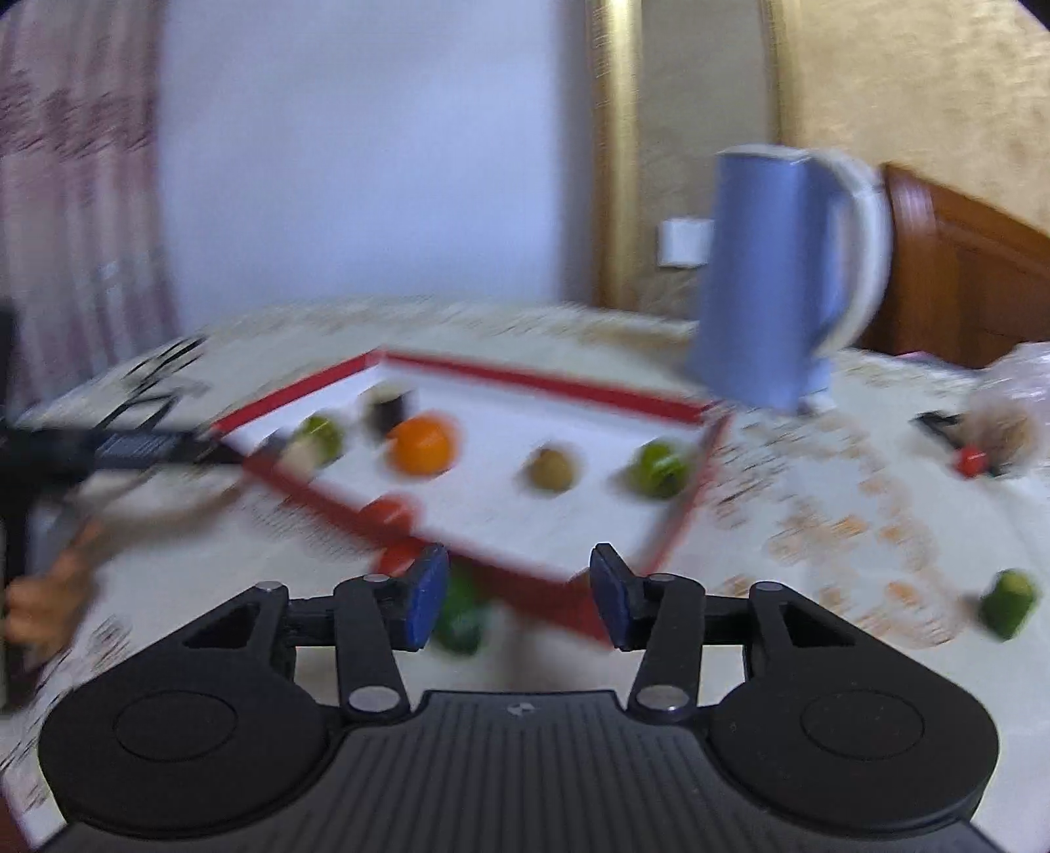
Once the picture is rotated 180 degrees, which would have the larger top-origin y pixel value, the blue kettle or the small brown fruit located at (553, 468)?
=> the blue kettle
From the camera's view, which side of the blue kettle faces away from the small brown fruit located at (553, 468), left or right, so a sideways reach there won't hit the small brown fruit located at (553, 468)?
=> right
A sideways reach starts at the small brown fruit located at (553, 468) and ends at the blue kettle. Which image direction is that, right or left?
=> right
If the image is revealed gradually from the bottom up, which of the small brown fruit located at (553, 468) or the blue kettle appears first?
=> the small brown fruit
